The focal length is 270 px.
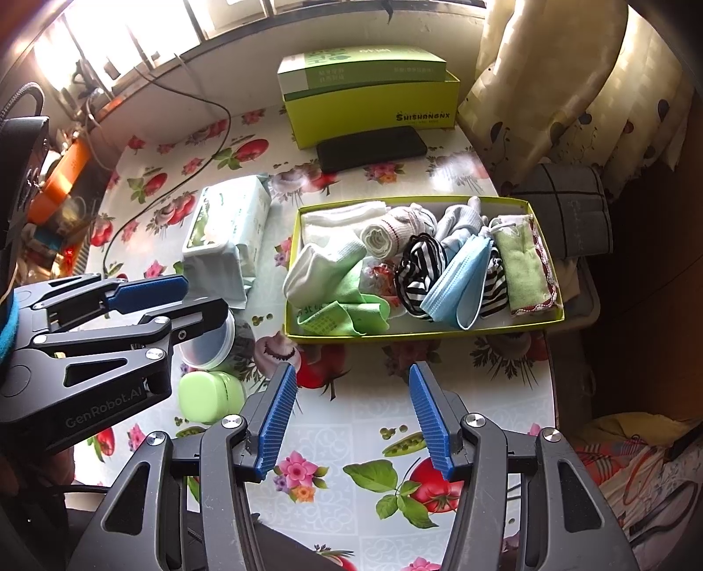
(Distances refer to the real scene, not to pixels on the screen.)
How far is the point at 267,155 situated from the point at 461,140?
1.077ft

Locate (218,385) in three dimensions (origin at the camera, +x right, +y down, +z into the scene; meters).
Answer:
(-0.120, 0.079, 0.216)

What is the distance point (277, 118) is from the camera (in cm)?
45.3

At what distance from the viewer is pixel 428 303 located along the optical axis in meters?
0.22

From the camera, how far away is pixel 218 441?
6.1cm

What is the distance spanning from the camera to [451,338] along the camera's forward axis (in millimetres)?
258

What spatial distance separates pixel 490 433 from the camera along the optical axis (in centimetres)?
6.6

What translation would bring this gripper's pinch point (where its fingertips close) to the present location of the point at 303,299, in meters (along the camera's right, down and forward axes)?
(-0.045, -0.036, 0.120)

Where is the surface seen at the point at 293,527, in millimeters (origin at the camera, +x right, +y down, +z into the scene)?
(-60, 240, 203)

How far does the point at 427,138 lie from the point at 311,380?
1.313 feet

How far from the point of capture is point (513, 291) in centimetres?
23.6

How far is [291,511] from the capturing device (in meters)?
0.21

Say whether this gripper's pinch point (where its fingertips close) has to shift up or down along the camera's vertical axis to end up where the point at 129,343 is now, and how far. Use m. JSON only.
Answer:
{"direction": "up", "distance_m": 0.018}

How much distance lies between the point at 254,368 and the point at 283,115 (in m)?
0.49

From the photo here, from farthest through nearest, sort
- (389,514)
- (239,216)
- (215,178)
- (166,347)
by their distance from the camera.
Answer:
(215,178) → (239,216) → (389,514) → (166,347)

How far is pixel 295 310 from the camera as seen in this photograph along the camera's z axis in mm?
262

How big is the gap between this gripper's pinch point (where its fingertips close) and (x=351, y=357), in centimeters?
13.7

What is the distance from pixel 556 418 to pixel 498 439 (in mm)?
245

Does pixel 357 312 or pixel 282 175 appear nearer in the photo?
pixel 357 312

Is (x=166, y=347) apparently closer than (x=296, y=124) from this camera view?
Yes

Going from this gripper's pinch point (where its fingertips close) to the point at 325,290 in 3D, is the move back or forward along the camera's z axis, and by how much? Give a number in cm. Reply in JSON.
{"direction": "forward", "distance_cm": 11.8}

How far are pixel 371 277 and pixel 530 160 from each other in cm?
38.0

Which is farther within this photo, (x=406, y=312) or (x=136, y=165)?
(x=136, y=165)

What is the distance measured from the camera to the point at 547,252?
23.6cm

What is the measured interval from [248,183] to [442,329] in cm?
27.6

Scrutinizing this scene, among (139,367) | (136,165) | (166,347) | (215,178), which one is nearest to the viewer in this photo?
(139,367)

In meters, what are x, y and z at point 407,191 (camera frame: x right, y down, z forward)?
(0.076, -0.141, 0.333)
